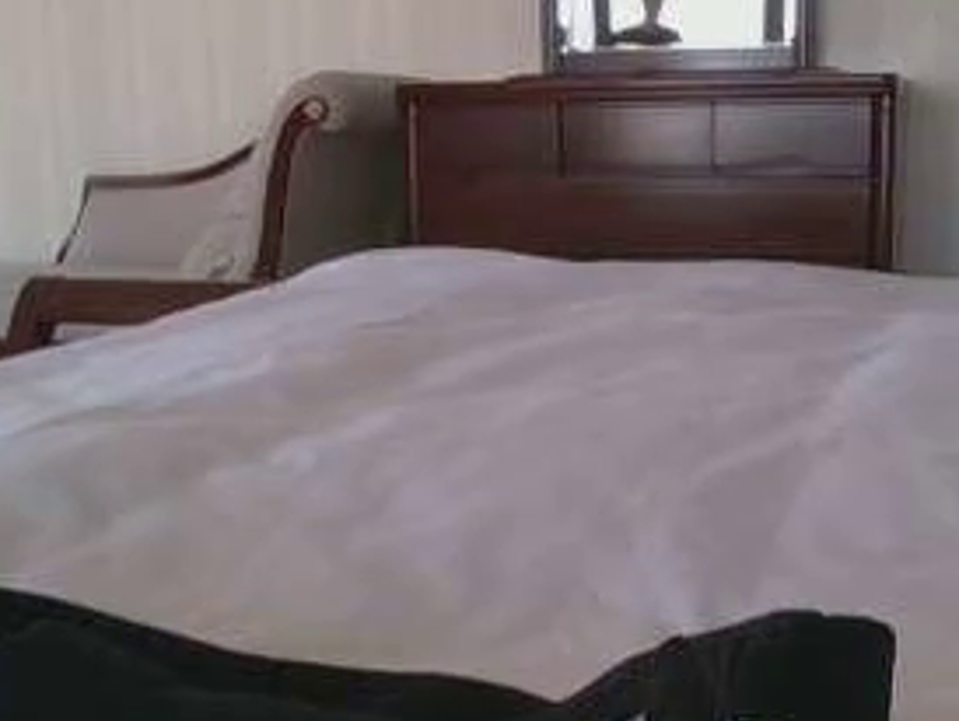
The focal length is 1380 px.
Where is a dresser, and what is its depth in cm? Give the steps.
Location: (677, 166)
Endpoints: (412, 154), (891, 171)
Span in pixels = √((891 - 412)² + (171 - 154)²) = 479 px
True span ≈ 112.1 cm
Depth = focal length × true span / span in pixels = 1380 × 112.1 / 479 = 323.0 cm
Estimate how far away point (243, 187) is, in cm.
330.4
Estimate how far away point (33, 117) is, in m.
4.057
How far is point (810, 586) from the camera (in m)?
0.534
